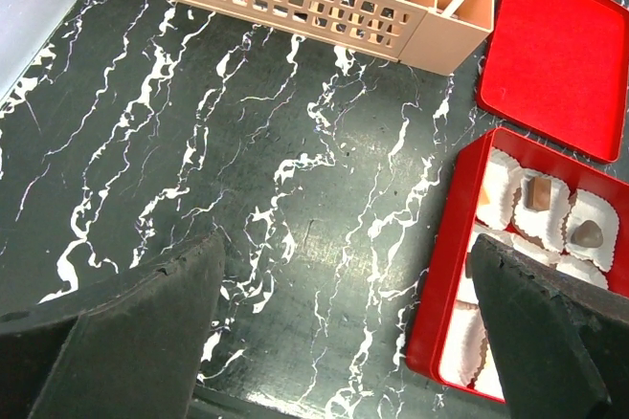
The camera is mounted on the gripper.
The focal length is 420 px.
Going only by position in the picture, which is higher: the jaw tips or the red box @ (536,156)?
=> The red box @ (536,156)
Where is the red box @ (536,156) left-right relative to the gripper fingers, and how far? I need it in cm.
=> Right 19.8 centimeters
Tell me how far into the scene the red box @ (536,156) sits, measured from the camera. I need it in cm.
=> 43.9 centimeters
